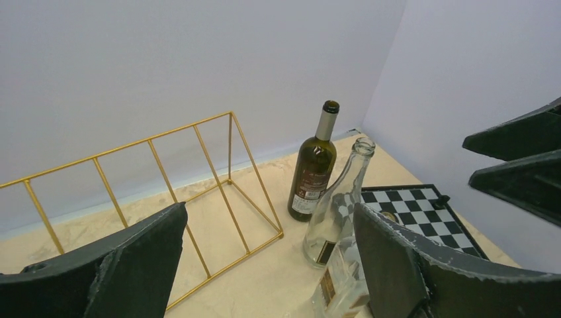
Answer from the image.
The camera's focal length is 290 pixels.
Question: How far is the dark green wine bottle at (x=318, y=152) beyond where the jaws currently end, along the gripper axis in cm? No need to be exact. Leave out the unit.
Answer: 28

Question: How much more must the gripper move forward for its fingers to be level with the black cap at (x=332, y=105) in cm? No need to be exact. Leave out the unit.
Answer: 31

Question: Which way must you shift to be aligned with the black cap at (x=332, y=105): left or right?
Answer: right

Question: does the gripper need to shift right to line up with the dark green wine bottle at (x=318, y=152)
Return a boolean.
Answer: true

